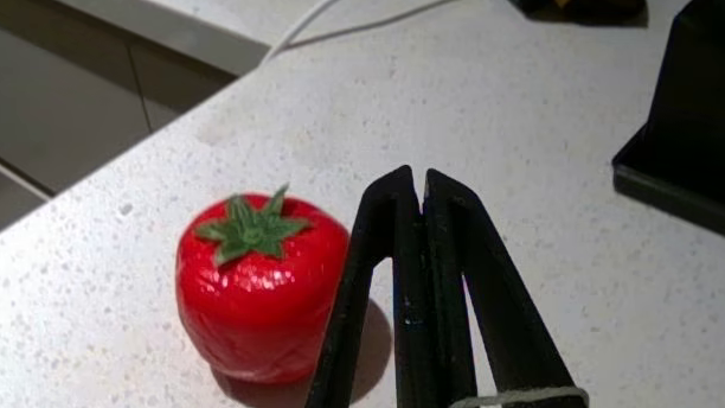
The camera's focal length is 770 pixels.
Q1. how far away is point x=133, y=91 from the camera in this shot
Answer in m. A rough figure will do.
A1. In this image, the depth of point x=133, y=91 is roughly 0.74m.

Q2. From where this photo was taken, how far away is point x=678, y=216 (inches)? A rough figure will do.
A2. Point x=678, y=216 sits 15in from the camera.

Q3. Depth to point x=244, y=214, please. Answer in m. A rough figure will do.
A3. The camera sees point x=244, y=214 at a depth of 0.30m.

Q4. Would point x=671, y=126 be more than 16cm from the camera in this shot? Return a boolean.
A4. True

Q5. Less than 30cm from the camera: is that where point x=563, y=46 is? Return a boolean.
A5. False

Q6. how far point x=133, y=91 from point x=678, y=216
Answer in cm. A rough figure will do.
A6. As the crow flies, point x=133, y=91 to point x=678, y=216 is 53cm.

